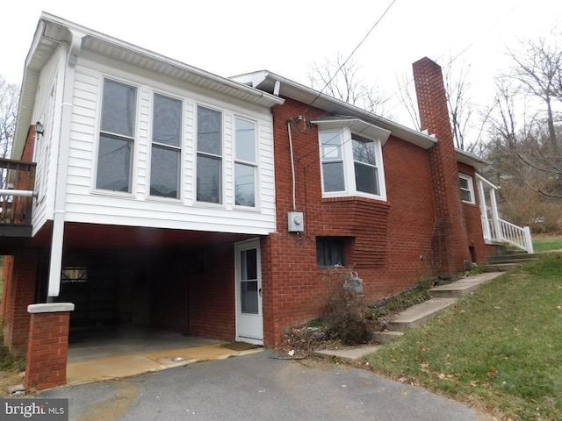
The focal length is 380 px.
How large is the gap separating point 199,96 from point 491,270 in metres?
9.53

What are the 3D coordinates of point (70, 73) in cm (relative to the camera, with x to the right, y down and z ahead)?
(-321, -210, 582)

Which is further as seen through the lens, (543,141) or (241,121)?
(543,141)

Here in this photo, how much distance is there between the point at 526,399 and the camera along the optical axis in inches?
160

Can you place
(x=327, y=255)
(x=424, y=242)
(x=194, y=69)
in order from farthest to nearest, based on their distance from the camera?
(x=424, y=242), (x=327, y=255), (x=194, y=69)

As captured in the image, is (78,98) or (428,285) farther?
(428,285)

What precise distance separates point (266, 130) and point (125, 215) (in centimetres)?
364

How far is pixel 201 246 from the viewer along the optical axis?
9.69 metres

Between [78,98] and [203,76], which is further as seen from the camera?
[203,76]

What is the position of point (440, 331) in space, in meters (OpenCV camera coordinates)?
(2.75, 2.10, 6.57)

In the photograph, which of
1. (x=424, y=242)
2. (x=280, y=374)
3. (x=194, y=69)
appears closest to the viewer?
(x=280, y=374)

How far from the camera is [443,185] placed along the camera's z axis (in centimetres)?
1166

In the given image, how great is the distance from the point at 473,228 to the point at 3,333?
48.8 feet

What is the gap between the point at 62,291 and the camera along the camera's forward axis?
1303 centimetres

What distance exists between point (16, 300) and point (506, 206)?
23.6 metres

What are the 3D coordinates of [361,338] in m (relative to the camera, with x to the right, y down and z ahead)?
(1.45, 2.33, 6.90)

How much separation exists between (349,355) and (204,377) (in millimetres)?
2313

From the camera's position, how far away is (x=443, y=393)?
4531 mm

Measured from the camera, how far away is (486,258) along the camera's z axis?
13445 millimetres

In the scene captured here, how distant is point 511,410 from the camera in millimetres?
3920

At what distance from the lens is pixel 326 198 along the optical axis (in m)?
8.77

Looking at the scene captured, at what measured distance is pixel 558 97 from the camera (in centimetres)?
902

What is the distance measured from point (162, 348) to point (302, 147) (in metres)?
5.40
